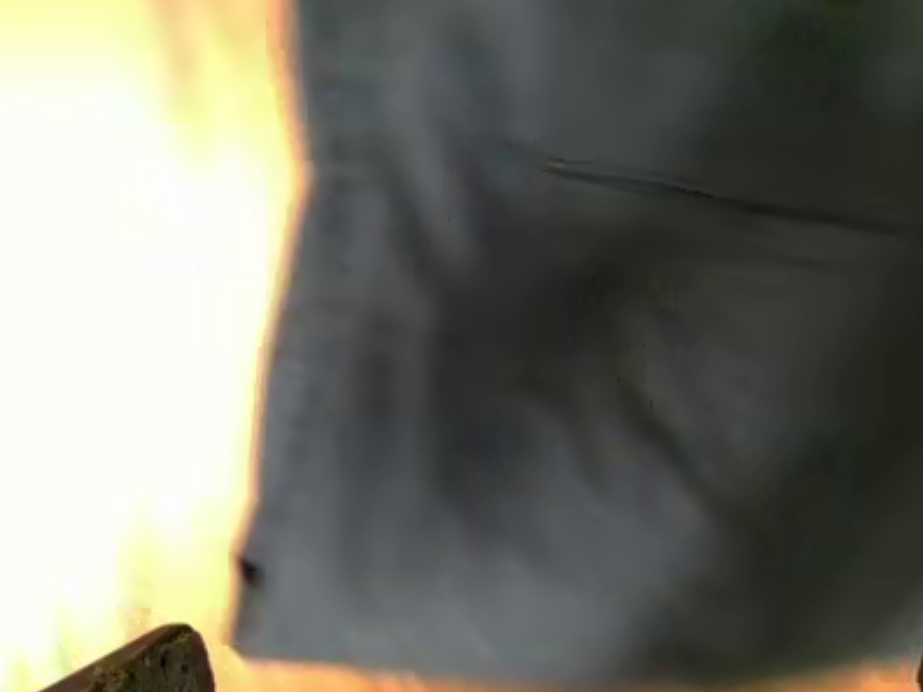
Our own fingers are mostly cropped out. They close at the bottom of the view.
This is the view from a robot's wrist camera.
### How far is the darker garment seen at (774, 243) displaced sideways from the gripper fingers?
66 millimeters right

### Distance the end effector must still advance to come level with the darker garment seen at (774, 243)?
169 millimeters

